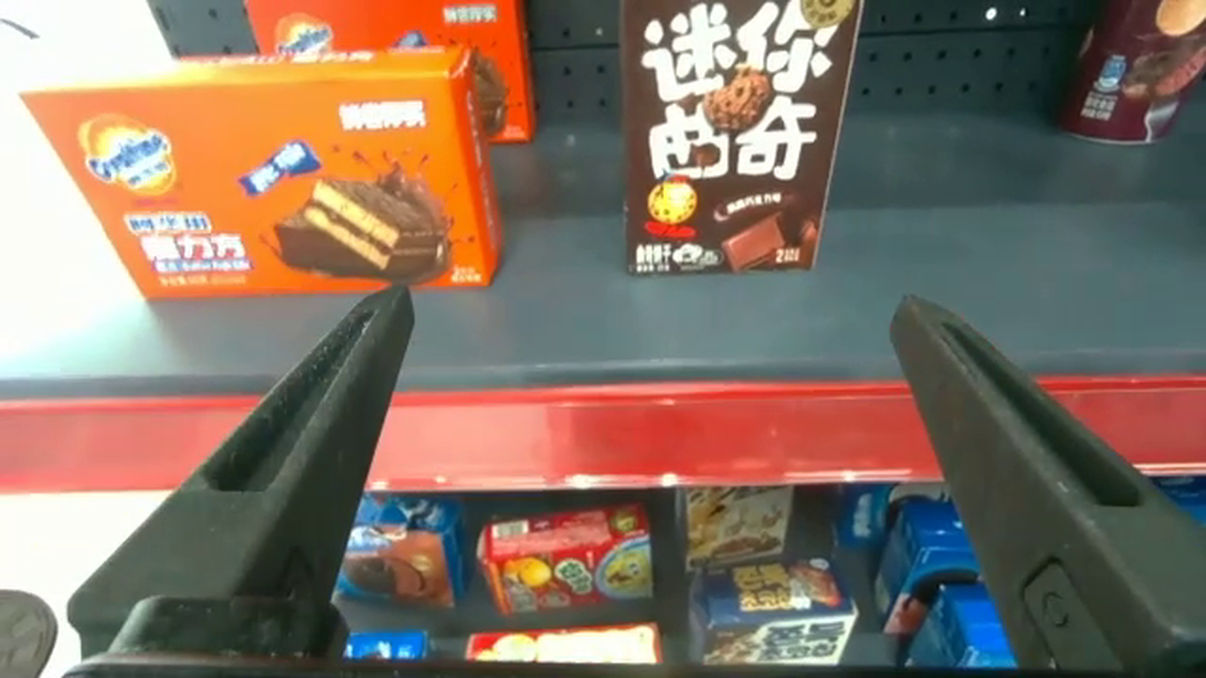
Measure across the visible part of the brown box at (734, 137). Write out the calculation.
Actual size ≈ 8.6 cm
Endpoints: (626, 137), (835, 137)
Size in the image = 835 - 626 = 209 px
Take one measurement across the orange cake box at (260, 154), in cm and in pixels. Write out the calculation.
Actual size ≈ 10.8 cm
Endpoints: (256, 57), (266, 292)
Size in the image = √((266 - 256)² + (292 - 57)²) = 235 px
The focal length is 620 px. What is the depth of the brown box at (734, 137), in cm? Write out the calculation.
Distance from the camera = focal length · actual size / size in the image = 620 · 8.6 / 209 = 25.5 cm
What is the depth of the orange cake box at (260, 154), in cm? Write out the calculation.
Distance from the camera = focal length · actual size / size in the image = 620 · 10.8 / 235 = 28.5 cm
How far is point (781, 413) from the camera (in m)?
0.243
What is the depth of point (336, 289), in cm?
30.3
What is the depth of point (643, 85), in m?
0.245
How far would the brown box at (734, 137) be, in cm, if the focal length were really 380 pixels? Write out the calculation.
Distance from the camera = focal length · actual size / size in the image = 380 · 8.6 / 209 = 15.6 cm
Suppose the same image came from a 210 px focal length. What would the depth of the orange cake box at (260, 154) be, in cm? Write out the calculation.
Distance from the camera = focal length · actual size / size in the image = 210 · 10.8 / 235 = 9.7 cm
